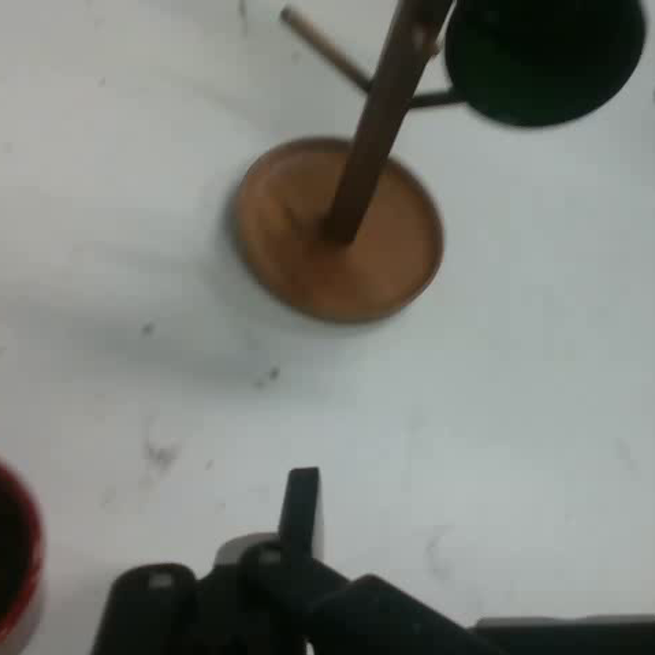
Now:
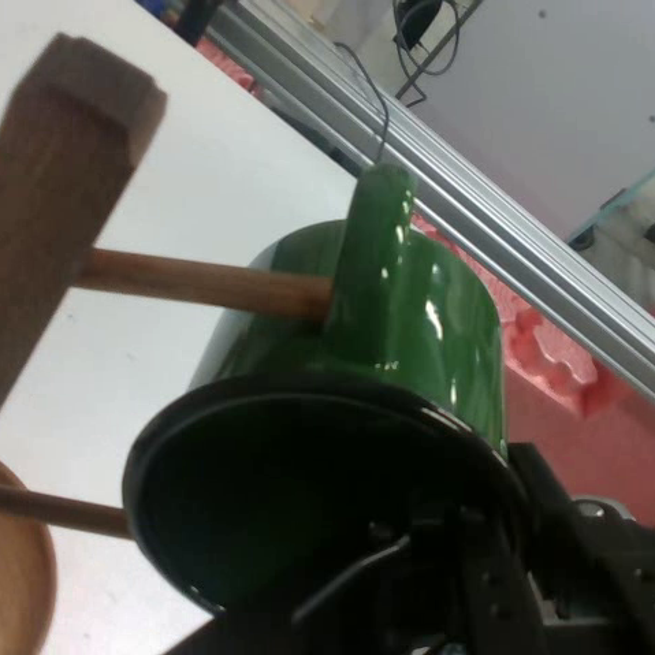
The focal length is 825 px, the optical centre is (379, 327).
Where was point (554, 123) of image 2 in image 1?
out of view
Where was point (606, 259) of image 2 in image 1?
out of view
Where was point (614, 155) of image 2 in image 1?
out of view
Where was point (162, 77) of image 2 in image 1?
out of view
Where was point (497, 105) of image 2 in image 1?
out of view
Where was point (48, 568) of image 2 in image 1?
[430, 204]
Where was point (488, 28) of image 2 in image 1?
out of view
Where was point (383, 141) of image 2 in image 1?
out of view
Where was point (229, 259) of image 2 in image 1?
out of view
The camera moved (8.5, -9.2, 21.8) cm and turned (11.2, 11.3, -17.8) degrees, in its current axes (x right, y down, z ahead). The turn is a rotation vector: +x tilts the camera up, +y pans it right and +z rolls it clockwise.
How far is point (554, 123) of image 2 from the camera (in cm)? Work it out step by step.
In image 1: out of view, so can't triangulate
Depth ≈ 104.6 cm
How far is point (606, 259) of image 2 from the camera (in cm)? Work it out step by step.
In image 1: out of view, so can't triangulate
Depth ≈ 206.0 cm
